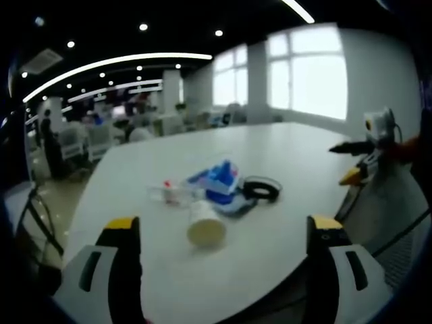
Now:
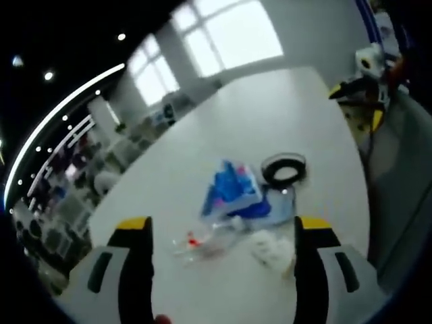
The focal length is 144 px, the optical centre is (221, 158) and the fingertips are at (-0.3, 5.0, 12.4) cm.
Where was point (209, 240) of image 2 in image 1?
[175, 189]
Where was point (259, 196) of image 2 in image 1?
[230, 190]
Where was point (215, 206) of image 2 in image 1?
[199, 181]
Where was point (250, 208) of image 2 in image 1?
[217, 193]
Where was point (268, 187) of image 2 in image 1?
[241, 191]
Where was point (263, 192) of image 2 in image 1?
[235, 191]
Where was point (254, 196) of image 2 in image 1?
[227, 188]
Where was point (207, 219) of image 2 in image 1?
[188, 184]
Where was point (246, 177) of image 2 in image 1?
[232, 178]
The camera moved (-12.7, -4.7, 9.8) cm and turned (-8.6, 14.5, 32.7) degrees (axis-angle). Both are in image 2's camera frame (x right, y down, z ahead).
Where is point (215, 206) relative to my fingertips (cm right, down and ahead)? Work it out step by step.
Match in image 1: (199, 181)
Lens distortion: small
With the camera's turn undone = (199, 181) rotated by (8.6, -14.5, -32.7) degrees = (173, 180)
Disparity in x = 173 - 215 = -42 px
Pixels from centre = 173 - 221 = -48 px
Depth = (focal length * move right - pixels from centre * move ahead) / disparity = (144 * (-12.7) - (-48) * 9.8) / (-42) = (-1828.8 - (-470.4)) / (-42) = -1358.4 / (-42) = 32.3 cm
Right of the camera: about -1.4 cm
Down from the camera: about 11.4 cm
Offset = (right, down, depth) - fingertips = (-1.4, 11.4, 32.3) - (-0.3, 5.0, 12.4) = (-1.1, 6.4, 19.9) cm
Is that point where the fingertips would close? no
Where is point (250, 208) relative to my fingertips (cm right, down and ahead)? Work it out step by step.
Match in image 1: (217, 193)
Lens distortion: small
With the camera's turn undone = (217, 193) rotated by (8.6, -14.5, -32.7) degrees = (196, 179)
Disparity in x = 196 - 250 = -54 px
Pixels from centre = 196 - 221 = -25 px
Depth = (focal length * move right - pixels from centre * move ahead) / disparity = (144 * (-12.7) - (-25) * 9.8) / (-54) = (-1828.8 - (-245)) / (-54) = -1583.8 / (-54) = 29.3 cm
Right of the camera: about 6.1 cm
Down from the camera: about 10.8 cm
Offset = (right, down, depth) - fingertips = (6.1, 10.8, 29.3) - (-0.3, 5.0, 12.4) = (6.4, 5.8, 16.9) cm
Is that point where the fingertips would close? no
